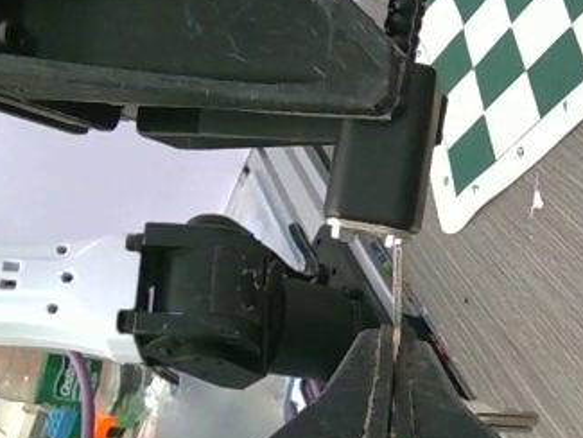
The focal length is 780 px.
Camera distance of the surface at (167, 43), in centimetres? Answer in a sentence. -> The surface at (167, 43) lies at roughly 15.0 centimetres from the camera.
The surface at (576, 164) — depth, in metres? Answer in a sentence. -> The camera is separated from the surface at (576, 164) by 0.371 metres.
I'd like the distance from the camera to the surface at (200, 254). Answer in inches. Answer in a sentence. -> In this image, the depth of the surface at (200, 254) is roughly 17.4 inches.
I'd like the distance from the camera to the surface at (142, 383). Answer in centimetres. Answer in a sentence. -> In this image, the depth of the surface at (142, 383) is roughly 87.8 centimetres.
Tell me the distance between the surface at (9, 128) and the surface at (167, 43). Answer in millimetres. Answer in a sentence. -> distance from the surface at (9, 128) to the surface at (167, 43) is roughly 609 millimetres
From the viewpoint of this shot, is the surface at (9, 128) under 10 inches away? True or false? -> False
